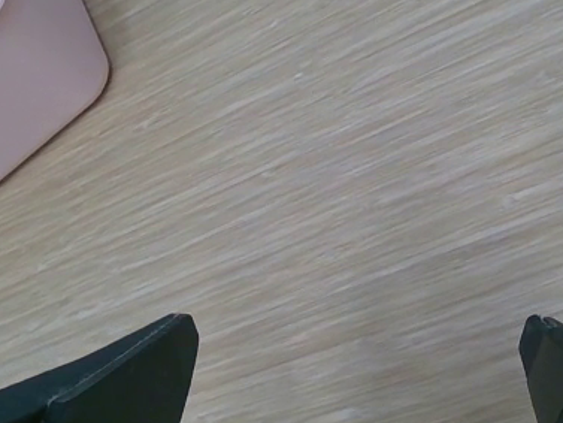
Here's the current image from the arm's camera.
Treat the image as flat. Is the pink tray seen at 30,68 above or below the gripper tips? above
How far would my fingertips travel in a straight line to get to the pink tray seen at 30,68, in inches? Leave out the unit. 11.0
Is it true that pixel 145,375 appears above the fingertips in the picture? no
